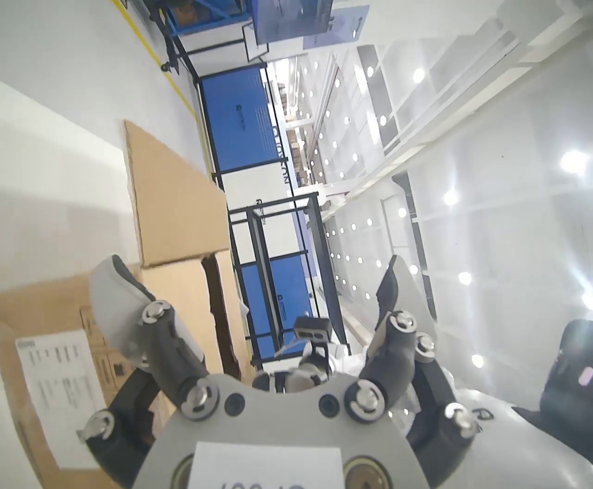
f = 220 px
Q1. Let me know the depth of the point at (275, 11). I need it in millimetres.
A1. approx. 2011 millimetres

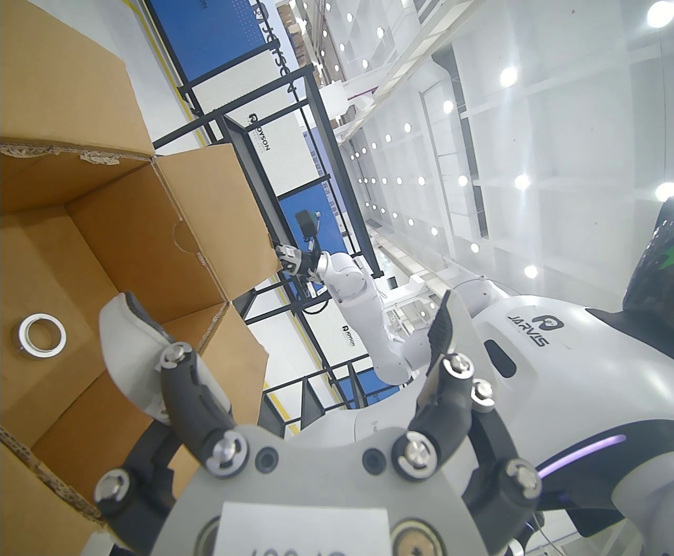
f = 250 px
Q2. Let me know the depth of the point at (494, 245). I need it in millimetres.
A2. approx. 4889 millimetres

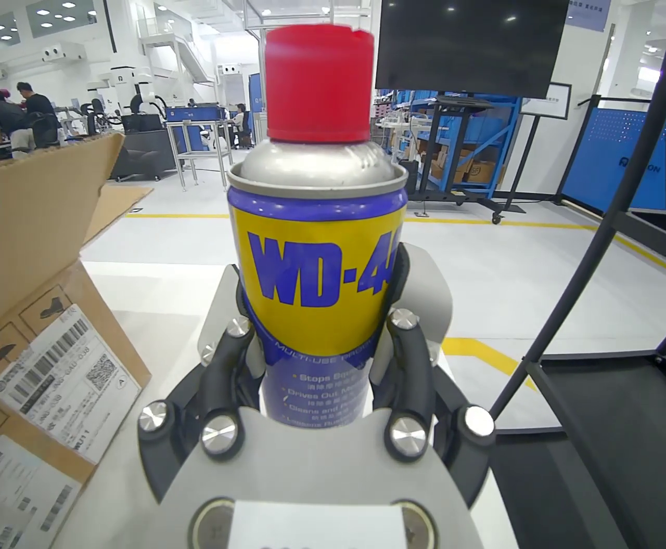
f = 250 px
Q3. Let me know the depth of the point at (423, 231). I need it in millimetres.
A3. approx. 2059 millimetres

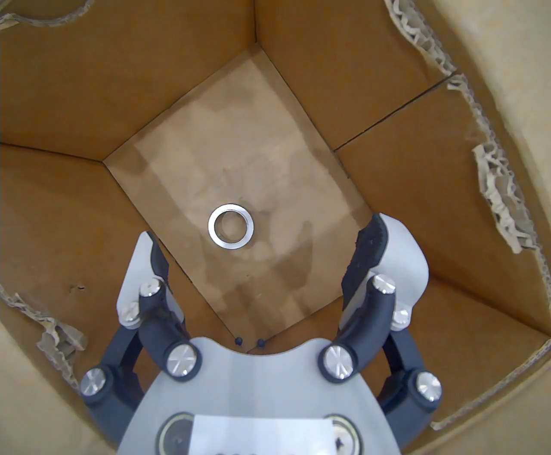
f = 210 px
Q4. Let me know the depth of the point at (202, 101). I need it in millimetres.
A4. approx. 214 millimetres

